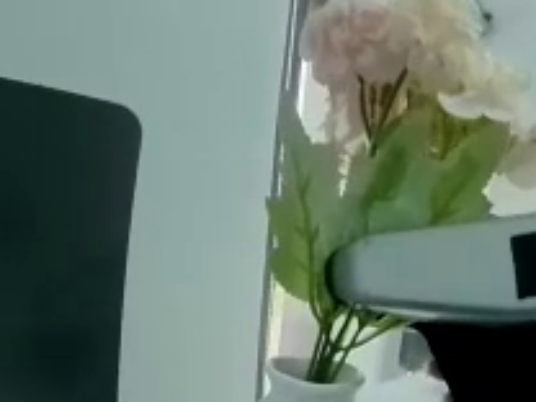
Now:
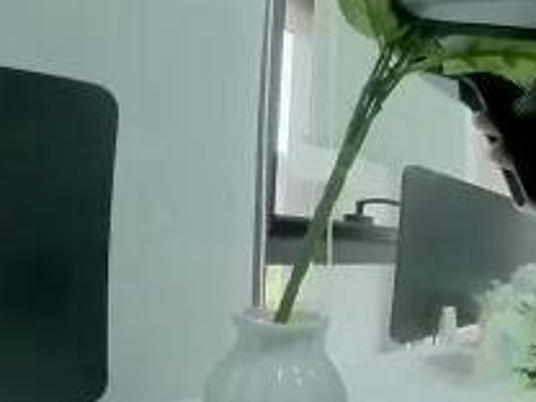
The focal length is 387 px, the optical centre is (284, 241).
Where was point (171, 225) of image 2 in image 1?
[184, 245]
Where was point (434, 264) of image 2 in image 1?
hidden
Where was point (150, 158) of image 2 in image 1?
[166, 176]
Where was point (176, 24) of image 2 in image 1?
[198, 42]
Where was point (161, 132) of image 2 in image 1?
[178, 151]
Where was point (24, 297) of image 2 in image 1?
[37, 321]
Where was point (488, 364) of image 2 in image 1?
hidden
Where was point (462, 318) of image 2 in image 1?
hidden
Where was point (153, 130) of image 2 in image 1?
[170, 148]
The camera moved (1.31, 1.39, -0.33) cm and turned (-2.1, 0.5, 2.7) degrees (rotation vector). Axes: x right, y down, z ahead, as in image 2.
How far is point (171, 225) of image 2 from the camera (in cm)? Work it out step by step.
Match in image 1: (184, 245)
Lens distortion: small
Without the rotation = (184, 245) rotated by (2.1, -0.5, -2.7) degrees = (180, 236)
Shift in y = 236 - 225 = 11 px
Pixels from centre = 236 - 241 = -5 px
Depth = (focal length * move down - pixels from centre * move ahead) / shift = (387 * 1.39 - (-5) * (-0.33)) / 11 = (537.93 - 1.65) / 11 = 536.28 / 11 = 48.8 cm
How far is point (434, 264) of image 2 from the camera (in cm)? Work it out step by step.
Match in image 1: hidden, so can't triangulate
Depth by eye ~ 52.6 cm
